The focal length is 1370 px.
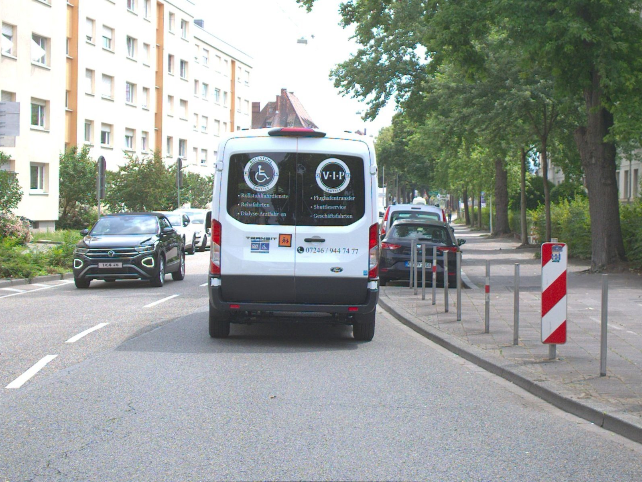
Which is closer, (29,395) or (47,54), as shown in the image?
(29,395)

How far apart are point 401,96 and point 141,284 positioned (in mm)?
45121

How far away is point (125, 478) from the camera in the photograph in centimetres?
792

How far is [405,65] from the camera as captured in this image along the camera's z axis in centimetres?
7172

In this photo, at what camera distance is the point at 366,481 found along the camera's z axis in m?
7.87

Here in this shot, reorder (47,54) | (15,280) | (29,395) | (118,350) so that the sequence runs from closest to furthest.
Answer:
(29,395)
(118,350)
(15,280)
(47,54)

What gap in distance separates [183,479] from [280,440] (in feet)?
4.97

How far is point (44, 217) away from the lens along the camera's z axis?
59279 mm

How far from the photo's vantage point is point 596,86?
3185 cm

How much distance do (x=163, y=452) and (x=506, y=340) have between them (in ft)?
25.9

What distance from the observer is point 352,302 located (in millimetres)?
15291

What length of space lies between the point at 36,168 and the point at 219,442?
50346 mm

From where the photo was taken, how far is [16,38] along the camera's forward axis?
55297 millimetres

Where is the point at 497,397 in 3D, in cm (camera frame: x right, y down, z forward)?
(152, 133, 1185)

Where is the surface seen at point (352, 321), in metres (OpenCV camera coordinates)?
(0.37, 0.95, 16.27)

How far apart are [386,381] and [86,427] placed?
3.86 meters

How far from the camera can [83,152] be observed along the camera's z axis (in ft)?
221

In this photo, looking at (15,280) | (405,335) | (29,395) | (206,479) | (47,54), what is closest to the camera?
(206,479)

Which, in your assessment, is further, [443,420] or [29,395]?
[29,395]

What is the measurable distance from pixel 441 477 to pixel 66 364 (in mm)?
6284

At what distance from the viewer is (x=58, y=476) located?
7.89m

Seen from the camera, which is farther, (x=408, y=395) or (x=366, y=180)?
(x=366, y=180)

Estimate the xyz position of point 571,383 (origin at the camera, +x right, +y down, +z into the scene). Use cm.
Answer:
(217, 122, 1193)
